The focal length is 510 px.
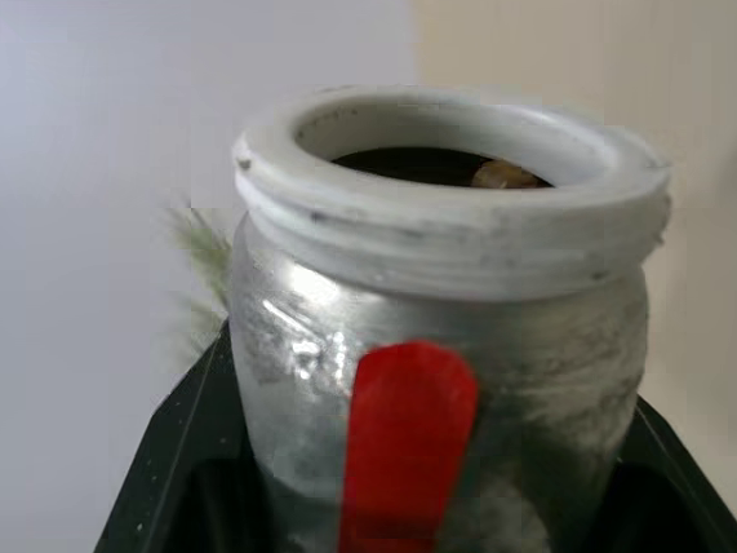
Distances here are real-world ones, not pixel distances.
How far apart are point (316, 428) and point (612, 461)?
0.124 ft

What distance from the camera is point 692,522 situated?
0.197ft

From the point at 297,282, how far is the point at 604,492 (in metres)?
0.048

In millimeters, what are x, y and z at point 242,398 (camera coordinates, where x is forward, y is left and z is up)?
(62, 16, -15)

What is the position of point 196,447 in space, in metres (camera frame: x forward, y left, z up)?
(0.059, 0.020, -0.020)

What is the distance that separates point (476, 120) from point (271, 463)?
0.051m

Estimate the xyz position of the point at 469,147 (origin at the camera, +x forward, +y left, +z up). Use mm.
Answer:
(68, -13, 17)

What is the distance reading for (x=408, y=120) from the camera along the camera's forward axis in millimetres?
68

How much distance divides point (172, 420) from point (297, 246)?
29 millimetres

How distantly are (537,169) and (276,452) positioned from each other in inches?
1.90

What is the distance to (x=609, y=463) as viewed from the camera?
6.4 cm

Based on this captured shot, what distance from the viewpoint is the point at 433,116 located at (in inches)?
2.70

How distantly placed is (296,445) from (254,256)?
2.2 centimetres

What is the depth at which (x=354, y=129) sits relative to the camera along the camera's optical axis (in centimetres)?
6.6

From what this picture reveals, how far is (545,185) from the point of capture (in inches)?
2.67

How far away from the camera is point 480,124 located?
0.225ft

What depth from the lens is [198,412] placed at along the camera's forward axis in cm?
6.4

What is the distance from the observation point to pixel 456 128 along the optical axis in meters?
0.069
